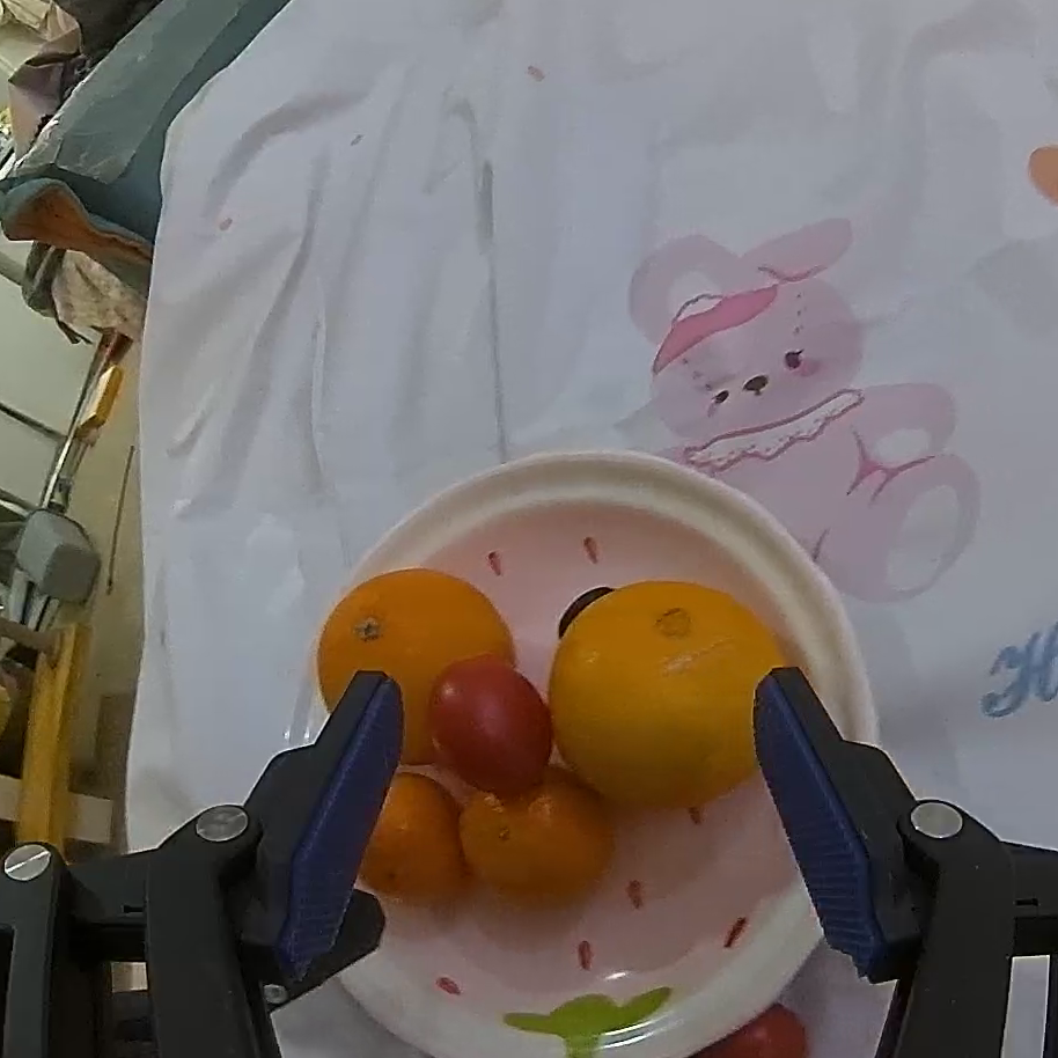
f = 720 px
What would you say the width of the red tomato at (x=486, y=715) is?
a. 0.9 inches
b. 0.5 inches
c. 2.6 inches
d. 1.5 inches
d.
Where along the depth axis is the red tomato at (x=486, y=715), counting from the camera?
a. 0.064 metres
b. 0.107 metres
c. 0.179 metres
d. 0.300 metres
c.
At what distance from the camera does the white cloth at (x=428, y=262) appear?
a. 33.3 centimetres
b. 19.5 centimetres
a.
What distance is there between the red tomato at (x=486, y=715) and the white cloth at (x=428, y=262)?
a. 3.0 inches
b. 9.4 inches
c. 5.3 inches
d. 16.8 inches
b.
